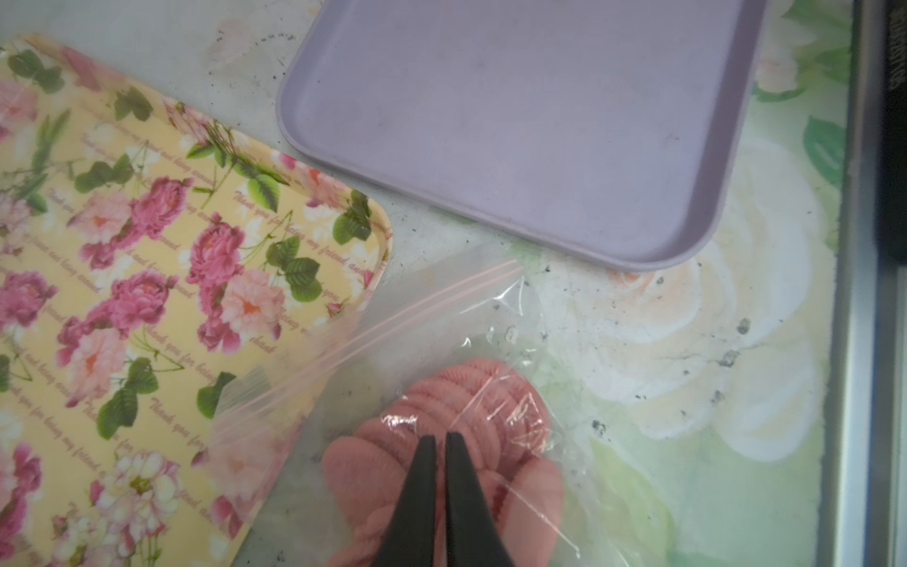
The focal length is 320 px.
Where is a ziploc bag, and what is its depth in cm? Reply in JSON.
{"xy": [442, 315], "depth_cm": 15.0}
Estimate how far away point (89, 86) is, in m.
0.206
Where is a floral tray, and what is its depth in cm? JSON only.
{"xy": [147, 294], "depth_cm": 16.6}
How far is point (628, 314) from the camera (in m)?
0.141
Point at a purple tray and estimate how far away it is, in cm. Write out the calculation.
Location: (516, 124)
Edges: (285, 135), (737, 135)
Size in the image = 737 - 285 = 452 px
Physical size ~ 22.2 cm
Distance from the camera = focal length * physical size / size in the image = 320 * 22.2 / 452 = 15.7 cm
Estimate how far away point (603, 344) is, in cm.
13.9
